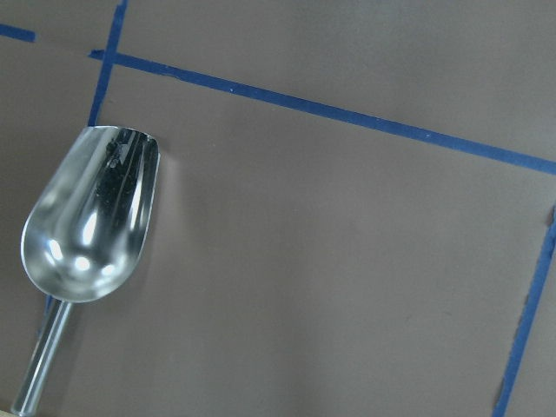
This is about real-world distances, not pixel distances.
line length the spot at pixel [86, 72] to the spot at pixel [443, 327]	381 mm
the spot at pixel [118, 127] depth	350 mm
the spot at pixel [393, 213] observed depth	339 mm
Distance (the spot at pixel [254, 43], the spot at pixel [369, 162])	141 mm
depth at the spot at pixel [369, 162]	339 mm
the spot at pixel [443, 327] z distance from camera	339 mm
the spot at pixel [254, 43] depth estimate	344 mm
